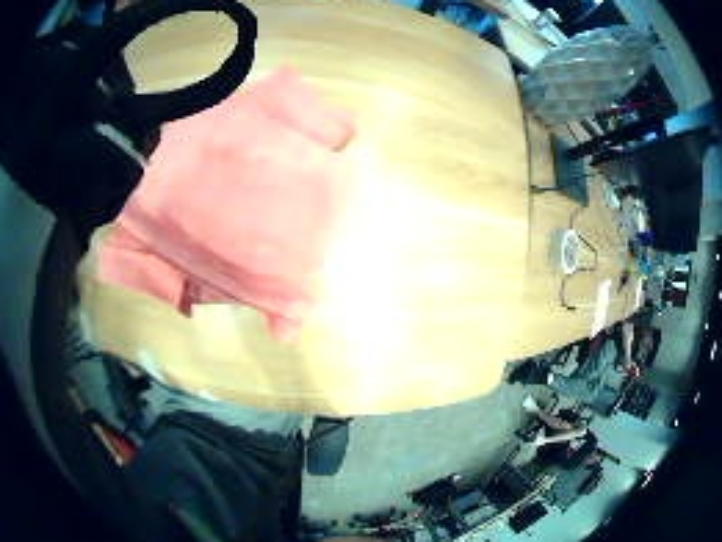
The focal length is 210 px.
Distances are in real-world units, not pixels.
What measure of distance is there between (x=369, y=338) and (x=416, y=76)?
1.339ft

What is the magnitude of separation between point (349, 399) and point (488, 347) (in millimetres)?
251

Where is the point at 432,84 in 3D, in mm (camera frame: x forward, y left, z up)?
(252, -121, 293)

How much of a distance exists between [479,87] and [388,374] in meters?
0.520

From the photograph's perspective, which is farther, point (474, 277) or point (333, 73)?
point (474, 277)

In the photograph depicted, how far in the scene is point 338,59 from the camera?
218 mm

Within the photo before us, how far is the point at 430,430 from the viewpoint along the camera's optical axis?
4.284ft

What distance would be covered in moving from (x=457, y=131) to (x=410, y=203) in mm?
150

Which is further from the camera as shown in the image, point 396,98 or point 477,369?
point 477,369

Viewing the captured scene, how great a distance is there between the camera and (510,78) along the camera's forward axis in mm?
281

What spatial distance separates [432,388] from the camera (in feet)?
1.084

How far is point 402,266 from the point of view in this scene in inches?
11.21

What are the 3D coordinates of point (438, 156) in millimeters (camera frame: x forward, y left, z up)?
(270, -114, 162)

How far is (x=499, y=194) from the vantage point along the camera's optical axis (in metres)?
0.302

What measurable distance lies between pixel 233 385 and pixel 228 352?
0.058 meters

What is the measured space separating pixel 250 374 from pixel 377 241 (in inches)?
10.20

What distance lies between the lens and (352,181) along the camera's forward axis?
254mm

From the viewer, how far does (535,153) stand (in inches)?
14.28

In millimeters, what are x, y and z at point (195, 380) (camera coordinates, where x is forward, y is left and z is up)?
(253, 250, -178)

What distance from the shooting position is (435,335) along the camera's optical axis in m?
0.314
